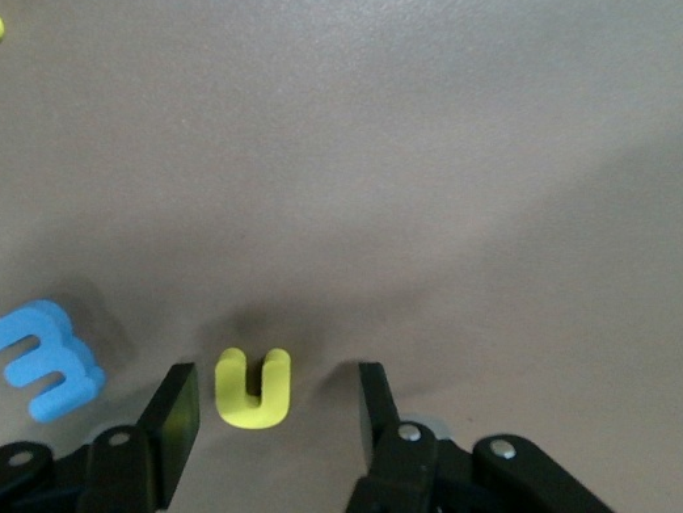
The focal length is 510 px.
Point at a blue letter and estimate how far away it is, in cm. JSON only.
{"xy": [41, 360], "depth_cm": 15.7}
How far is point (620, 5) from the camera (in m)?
0.146
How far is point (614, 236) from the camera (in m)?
0.158
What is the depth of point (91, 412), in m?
0.170
